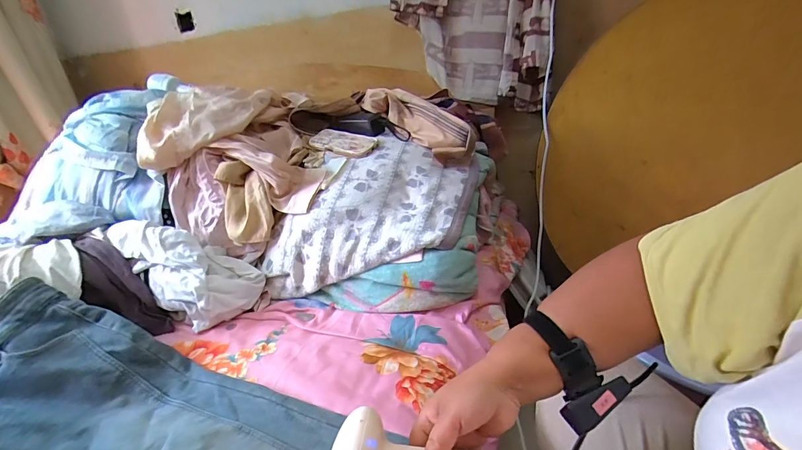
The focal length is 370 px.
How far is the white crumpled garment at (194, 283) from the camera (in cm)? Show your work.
Edge pixels: (104, 232), (249, 309)
Actual size ≈ 32.3 cm
Size in the image = √((249 - 104)² + (309 - 232)²) = 164 px
Distance = focal length × actual size / size in the image = 370 × 32.3 / 164 = 72.9 cm
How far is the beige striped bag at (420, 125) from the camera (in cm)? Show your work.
Edge pixels: (366, 89), (470, 158)
Actual size ≈ 29.7 cm
Size in the image = √((470 - 366)² + (158 - 89)²) = 125 px
Distance = focal length × actual size / size in the image = 370 × 29.7 / 125 = 87.9 cm
